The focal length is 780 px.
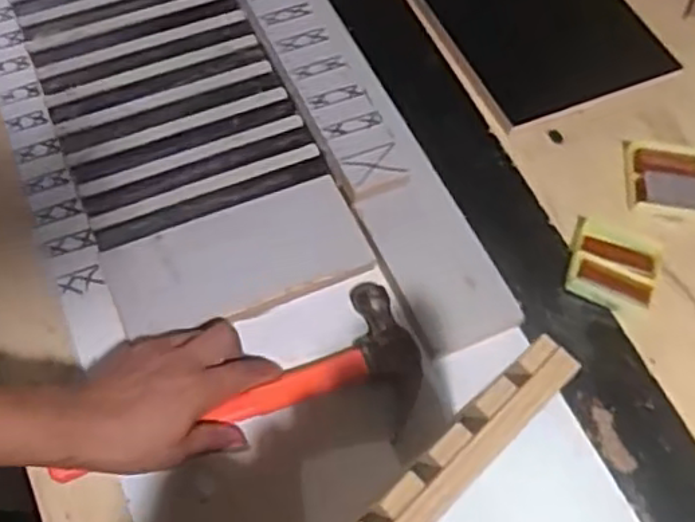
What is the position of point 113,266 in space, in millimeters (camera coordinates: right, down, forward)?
(-171, 4, 551)

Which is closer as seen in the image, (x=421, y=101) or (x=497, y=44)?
(x=421, y=101)

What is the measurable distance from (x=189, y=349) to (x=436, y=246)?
0.201 meters

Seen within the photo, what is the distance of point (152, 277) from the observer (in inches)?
21.62

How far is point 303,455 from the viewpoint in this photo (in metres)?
0.522

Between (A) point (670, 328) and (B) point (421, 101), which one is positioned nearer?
(A) point (670, 328)

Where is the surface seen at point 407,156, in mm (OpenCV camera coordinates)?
(44, -80, 598)

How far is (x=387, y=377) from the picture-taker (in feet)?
1.758

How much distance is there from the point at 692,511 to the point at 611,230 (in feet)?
0.693

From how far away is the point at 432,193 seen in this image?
0.594m

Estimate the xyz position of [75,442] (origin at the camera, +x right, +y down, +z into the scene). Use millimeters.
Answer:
(-155, 103, 433)

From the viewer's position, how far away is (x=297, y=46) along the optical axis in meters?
0.636

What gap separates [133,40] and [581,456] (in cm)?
46.9

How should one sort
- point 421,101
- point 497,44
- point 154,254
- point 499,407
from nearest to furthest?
point 499,407 < point 154,254 < point 421,101 < point 497,44

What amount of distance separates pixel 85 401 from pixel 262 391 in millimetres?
120

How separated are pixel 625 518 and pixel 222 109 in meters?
0.408

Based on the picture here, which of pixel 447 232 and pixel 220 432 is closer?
pixel 220 432

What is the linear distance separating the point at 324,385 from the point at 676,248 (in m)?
0.311

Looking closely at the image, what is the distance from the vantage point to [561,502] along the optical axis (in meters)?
0.518

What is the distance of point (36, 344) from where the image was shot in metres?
0.548

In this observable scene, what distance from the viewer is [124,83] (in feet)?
2.037

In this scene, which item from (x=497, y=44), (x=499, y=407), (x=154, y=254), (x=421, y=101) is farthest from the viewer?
(x=497, y=44)

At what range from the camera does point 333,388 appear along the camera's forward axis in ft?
1.746
